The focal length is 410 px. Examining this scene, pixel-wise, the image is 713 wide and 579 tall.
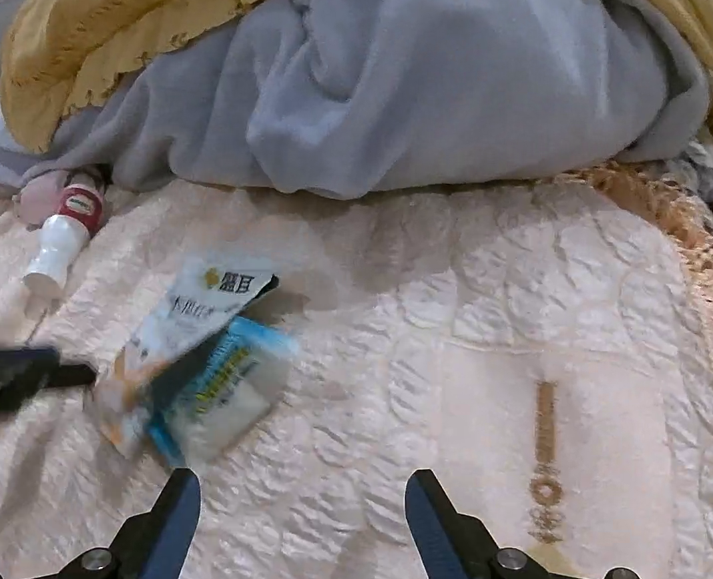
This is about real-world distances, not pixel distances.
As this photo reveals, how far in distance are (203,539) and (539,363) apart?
0.156m

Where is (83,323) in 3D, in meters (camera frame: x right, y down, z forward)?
(-0.188, 0.017, 0.241)

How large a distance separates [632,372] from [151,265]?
286 millimetres

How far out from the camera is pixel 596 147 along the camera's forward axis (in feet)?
0.609

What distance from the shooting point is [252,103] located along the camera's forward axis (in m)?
0.227

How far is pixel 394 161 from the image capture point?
0.183m

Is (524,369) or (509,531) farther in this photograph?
(524,369)

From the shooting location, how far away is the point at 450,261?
7.87 inches

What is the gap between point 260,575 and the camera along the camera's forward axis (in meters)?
0.124

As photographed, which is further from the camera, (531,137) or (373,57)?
(531,137)

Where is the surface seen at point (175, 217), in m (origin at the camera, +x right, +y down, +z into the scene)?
(-0.132, -0.059, 0.285)

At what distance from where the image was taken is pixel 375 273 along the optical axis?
8.36 inches

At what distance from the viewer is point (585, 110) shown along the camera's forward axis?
0.165 m

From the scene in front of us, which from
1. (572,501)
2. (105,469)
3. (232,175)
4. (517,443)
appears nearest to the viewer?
(572,501)

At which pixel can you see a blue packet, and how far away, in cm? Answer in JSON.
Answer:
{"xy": [225, 394], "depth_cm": 18.2}

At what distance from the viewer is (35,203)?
0.359m

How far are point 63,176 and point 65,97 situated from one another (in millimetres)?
88

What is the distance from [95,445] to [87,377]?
0.040 metres
